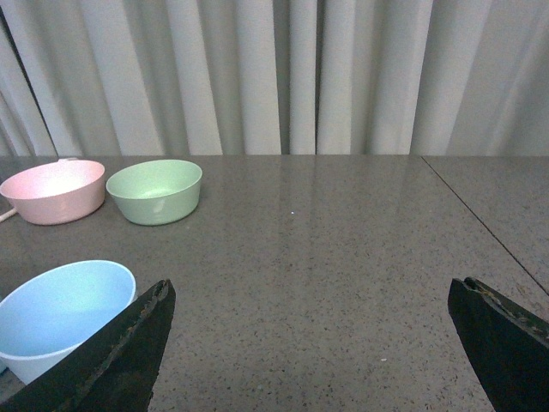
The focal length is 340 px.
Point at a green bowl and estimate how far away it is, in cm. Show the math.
Position in the image: (172, 196)
Opposite edges: (113, 198), (199, 187)
Apparent span = √((199 − 113)² + (198 − 187)²) = 87 px
True span ≈ 9.9 cm
Distance = focal length × true span / apparent span = 340 × 9.9 / 87 = 38.7 cm
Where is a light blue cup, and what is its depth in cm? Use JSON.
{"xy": [63, 305], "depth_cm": 23.6}
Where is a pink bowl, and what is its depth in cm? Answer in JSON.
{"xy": [40, 203], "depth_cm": 39.9}
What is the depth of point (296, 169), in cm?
56.6
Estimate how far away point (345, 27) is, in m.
0.519
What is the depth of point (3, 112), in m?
0.602
